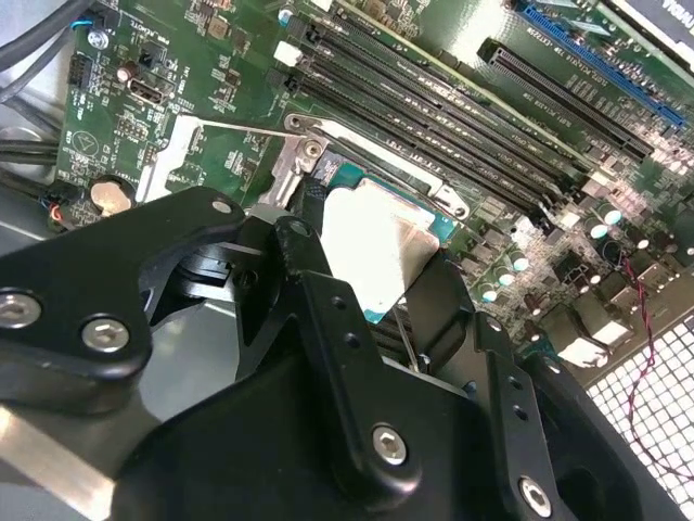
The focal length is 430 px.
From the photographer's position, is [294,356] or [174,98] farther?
[174,98]

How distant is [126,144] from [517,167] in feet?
0.620

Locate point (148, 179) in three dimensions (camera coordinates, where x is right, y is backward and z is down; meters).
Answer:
(-0.072, -0.158, -0.029)

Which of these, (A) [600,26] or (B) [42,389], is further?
(A) [600,26]

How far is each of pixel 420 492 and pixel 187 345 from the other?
0.619 ft

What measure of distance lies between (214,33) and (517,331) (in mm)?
234

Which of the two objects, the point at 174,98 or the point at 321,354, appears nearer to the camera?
the point at 321,354

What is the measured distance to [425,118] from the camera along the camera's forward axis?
192 mm

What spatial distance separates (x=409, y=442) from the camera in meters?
0.064

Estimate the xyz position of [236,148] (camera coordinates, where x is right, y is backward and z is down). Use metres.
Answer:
(-0.052, -0.205, -0.053)

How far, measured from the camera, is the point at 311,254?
0.104 metres

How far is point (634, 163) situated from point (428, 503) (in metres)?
0.206

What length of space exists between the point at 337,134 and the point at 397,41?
0.047 meters

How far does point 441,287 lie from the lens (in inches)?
5.40

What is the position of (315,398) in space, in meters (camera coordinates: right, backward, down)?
(-0.005, -0.072, 0.023)

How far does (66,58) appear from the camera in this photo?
0.644ft

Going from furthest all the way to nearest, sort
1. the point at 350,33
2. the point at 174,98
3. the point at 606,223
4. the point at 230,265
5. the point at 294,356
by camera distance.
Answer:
the point at 606,223 → the point at 174,98 → the point at 350,33 → the point at 230,265 → the point at 294,356

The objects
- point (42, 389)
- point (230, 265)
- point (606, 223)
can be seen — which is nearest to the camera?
point (42, 389)

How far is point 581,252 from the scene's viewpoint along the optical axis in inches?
9.24

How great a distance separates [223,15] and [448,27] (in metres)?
0.091

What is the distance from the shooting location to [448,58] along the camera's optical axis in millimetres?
180

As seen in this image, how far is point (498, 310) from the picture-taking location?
26.1 centimetres

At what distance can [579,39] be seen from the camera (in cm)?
15.2
